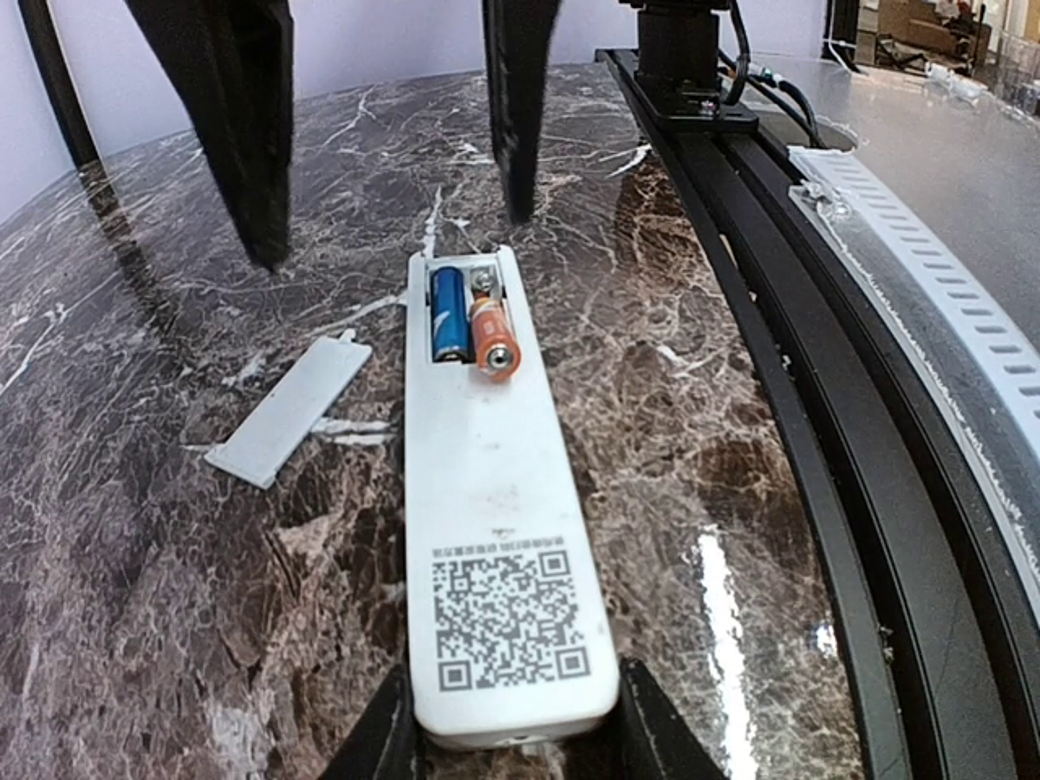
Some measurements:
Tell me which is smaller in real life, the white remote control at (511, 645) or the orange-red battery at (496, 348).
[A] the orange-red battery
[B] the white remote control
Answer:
A
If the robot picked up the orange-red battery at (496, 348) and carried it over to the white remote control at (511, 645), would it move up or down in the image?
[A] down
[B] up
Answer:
A
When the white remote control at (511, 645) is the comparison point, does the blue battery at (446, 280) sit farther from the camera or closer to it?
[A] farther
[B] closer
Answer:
A
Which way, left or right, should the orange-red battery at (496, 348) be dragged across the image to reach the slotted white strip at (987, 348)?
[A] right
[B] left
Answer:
A
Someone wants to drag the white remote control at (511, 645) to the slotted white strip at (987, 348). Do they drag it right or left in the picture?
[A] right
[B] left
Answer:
A
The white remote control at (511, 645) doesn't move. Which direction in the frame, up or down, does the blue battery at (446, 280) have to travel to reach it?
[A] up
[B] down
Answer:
B
